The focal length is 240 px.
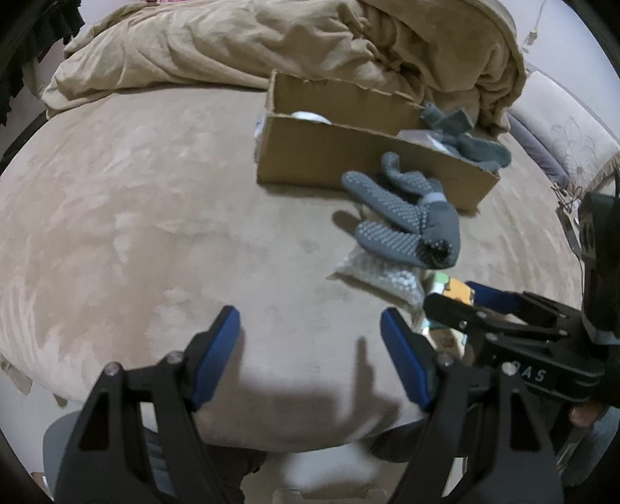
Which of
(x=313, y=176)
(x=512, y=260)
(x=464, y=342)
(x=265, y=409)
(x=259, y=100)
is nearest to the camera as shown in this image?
(x=265, y=409)

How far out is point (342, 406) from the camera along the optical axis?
0.130 metres

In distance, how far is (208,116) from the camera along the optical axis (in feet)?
0.828

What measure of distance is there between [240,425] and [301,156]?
190mm

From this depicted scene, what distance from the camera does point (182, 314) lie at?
0.430ft

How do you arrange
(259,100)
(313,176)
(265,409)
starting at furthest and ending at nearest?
1. (259,100)
2. (313,176)
3. (265,409)

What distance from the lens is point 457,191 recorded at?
21.0 cm

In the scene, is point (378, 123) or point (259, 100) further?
point (259, 100)

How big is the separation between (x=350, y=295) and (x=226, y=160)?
6.46 inches

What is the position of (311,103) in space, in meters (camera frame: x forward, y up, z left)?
(0.237, 0.170, -0.004)

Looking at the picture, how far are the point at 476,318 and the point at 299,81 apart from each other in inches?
10.65

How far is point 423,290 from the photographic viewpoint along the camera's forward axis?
0.163m

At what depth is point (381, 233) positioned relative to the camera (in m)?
0.139

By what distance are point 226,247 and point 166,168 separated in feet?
0.376

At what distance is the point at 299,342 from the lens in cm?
14.2

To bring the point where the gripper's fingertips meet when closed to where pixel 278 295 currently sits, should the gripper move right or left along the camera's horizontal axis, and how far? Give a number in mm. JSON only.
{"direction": "left", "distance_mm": 20}

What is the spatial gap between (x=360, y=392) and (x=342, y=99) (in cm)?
28.8

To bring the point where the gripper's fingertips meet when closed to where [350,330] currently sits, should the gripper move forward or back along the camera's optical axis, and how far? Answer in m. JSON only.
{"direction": "forward", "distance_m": 0.022}

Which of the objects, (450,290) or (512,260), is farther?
(512,260)

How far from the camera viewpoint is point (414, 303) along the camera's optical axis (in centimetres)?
16.4

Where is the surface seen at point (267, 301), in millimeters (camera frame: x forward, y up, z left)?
(149, -32, 27)

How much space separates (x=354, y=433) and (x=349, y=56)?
1.547ft

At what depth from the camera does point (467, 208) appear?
0.237 metres

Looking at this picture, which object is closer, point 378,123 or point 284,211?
point 284,211

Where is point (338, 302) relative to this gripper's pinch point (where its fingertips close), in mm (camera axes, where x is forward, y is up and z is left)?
(29, 0, -21)

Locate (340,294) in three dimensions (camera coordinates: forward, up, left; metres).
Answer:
(0.162, -0.030, -0.022)

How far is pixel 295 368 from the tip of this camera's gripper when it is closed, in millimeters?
39
